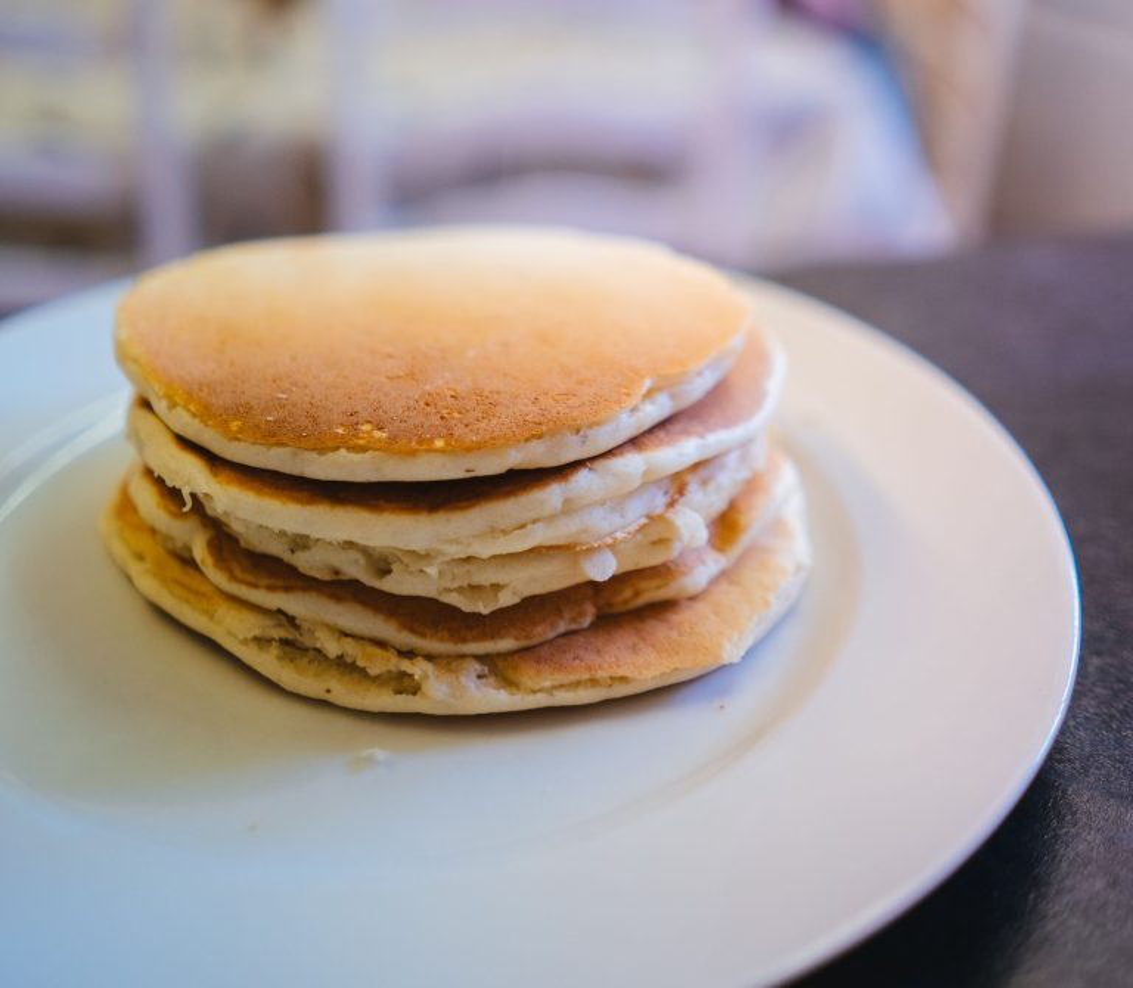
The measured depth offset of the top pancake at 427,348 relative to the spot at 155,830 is 6 cm.
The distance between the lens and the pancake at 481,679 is 36 cm.
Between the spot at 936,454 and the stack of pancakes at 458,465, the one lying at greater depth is the spot at 936,454.
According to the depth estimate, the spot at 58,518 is 41 cm from the camera.
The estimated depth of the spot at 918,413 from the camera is 44 cm.
